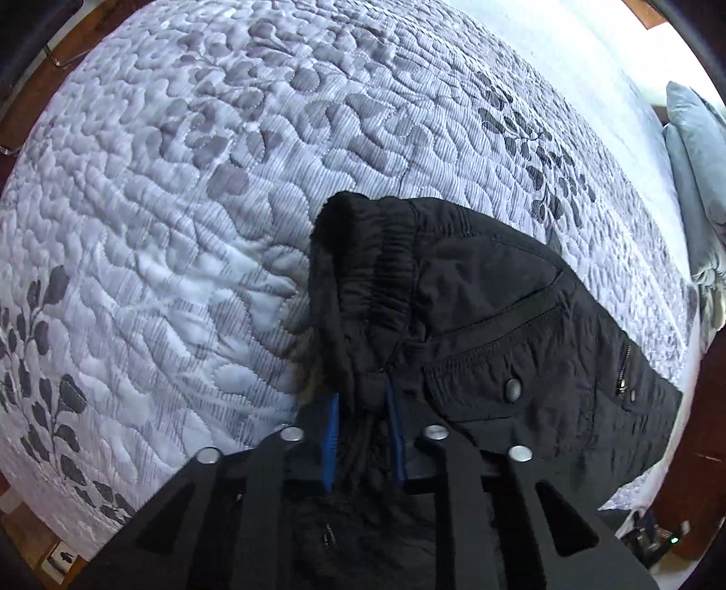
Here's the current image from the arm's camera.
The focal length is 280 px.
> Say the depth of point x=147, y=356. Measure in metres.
0.15 metres
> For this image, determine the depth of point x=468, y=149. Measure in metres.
0.22 metres
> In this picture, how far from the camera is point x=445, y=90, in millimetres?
215 millimetres
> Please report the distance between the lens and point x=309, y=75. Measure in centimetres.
18 centimetres
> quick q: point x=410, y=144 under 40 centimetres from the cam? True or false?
true
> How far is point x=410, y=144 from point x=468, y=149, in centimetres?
6 centimetres
